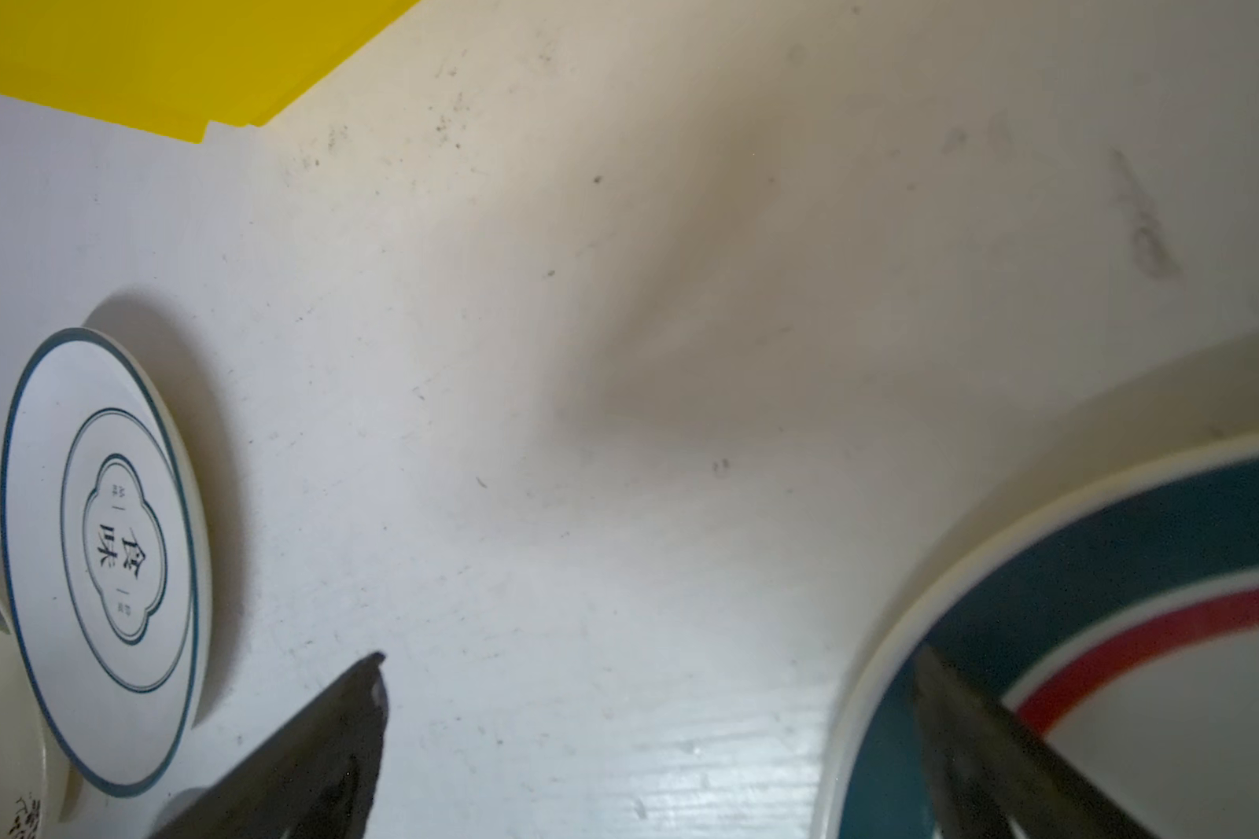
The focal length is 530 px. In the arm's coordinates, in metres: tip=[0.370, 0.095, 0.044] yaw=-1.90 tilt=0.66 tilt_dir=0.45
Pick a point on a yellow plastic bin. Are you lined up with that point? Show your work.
Yellow plastic bin: at (170, 23)
Spot straight below the gripper: (710, 614)
Gap right in the image: about -0.136 m
Gap up in the image: about 0.139 m
Image right, in the arm's axes = (cos(yaw), sin(yaw)) = (cos(-1.90), sin(-1.90)) = (-0.323, -0.946)
Image up, in the arm's axes = (-sin(yaw), cos(yaw)) = (0.946, -0.323)
Move = gap right * image right + gap up * image up = -0.136 * (-0.323, -0.946) + 0.139 * (0.946, -0.323) = (0.175, 0.084) m
Target = tip + move = (0.370, 0.095) + (0.175, 0.084) = (0.545, 0.179) m
Length of the move = sqrt(0.175^2 + 0.084^2) = 0.194 m
Lined up (within 0.02 m)? 0.194 >= 0.02, so no
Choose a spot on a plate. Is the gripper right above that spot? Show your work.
Plate: at (101, 515)
Spot straight below the gripper: (710, 614)
Gap right in the image: about -0.293 m
Gap up in the image: about -0.009 m (measured parallel to the ground, though from here the point appears above the landing spot)
Image right, in the arm's axes = (cos(yaw), sin(yaw)) = (cos(-1.90), sin(-1.90)) = (-0.323, -0.946)
Image up, in the arm's axes = (-sin(yaw), cos(yaw)) = (0.946, -0.323)
Move = gap right * image right + gap up * image up = -0.293 * (-0.323, -0.946) + (-0.009) * (0.946, -0.323) = (0.086, 0.280) m
Target = tip + move = (0.370, 0.095) + (0.086, 0.280) = (0.456, 0.375) m
Length of the move = sqrt(0.086^2 + 0.280^2) = 0.293 m
Lined up (within 0.02 m)? 0.293 >= 0.02, so no
